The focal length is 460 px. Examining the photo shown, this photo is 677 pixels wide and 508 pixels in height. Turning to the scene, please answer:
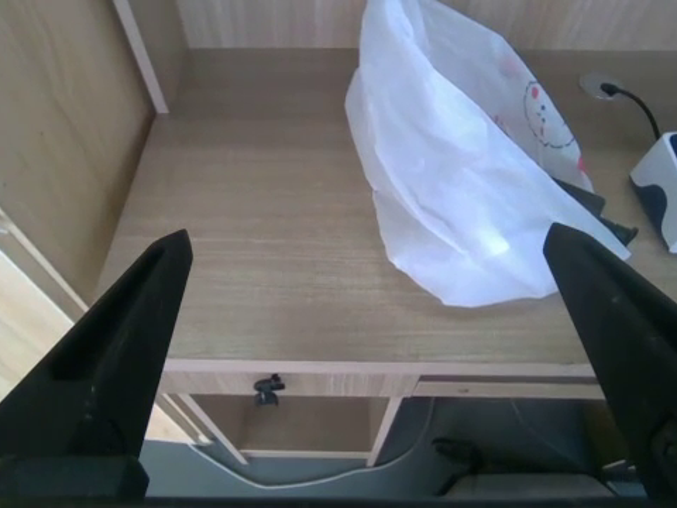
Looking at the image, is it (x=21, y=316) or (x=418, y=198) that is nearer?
(x=418, y=198)

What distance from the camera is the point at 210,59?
25.18 inches

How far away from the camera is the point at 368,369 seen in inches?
16.22

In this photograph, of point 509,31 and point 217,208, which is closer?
point 217,208

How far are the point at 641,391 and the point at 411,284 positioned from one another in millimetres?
354

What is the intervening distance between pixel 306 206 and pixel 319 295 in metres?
0.107

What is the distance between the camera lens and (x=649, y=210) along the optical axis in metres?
0.497

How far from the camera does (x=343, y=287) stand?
0.443 meters

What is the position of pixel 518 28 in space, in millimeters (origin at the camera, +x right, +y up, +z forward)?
(238, 299, 641)

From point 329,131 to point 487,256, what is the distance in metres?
0.256

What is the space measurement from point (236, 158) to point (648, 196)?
43.9 centimetres

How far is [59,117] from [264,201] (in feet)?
0.663

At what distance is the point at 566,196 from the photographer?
410mm

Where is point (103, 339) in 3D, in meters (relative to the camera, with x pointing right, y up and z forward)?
(-0.047, -0.017, 0.092)

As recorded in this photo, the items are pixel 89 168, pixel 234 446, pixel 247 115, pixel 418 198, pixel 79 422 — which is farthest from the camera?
pixel 234 446

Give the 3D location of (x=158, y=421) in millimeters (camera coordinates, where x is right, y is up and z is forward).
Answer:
(-319, -295, 811)

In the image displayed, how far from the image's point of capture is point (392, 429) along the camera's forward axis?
1.042 metres

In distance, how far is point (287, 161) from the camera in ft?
1.747

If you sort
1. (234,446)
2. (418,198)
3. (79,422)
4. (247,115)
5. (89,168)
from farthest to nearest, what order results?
(234,446) > (247,115) > (89,168) > (418,198) > (79,422)

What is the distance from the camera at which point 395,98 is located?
0.431 metres

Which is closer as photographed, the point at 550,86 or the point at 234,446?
the point at 550,86

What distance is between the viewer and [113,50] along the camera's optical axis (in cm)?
48.7

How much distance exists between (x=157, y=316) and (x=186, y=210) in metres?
0.405
